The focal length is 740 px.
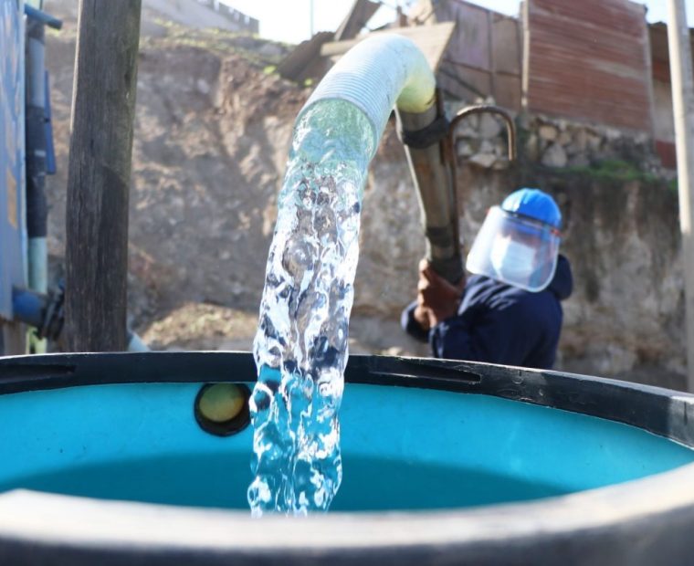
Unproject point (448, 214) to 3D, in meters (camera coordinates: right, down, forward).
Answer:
(0.32, -0.21, 2.30)

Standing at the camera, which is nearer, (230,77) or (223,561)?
(223,561)

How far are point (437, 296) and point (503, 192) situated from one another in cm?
585

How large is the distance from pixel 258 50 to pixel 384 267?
17.0 feet

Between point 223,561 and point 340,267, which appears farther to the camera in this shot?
point 340,267

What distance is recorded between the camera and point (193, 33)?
40.0ft

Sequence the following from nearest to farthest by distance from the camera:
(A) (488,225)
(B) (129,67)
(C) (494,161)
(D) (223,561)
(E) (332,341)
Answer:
(D) (223,561) → (E) (332,341) → (B) (129,67) → (A) (488,225) → (C) (494,161)

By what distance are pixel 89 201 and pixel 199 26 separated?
60.1 feet

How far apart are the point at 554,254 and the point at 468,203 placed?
18.0 feet

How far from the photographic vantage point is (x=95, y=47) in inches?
82.4

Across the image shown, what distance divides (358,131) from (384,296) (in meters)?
6.48

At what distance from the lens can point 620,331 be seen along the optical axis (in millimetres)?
8375

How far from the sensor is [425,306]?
2.57 m

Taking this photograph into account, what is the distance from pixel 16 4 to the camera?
4074 mm

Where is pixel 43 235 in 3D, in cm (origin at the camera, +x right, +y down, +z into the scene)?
(-190, -30, 463)

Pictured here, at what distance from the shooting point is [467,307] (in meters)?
2.50

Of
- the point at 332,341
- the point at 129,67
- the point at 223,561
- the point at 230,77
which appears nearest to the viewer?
the point at 223,561

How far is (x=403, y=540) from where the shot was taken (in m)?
0.34

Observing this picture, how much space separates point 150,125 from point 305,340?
859 cm

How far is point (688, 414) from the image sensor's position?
2.57 feet

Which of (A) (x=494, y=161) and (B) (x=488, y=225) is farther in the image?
(A) (x=494, y=161)

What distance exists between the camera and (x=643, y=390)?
882mm

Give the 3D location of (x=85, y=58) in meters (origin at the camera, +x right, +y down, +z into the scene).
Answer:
(-0.75, -0.64, 2.11)
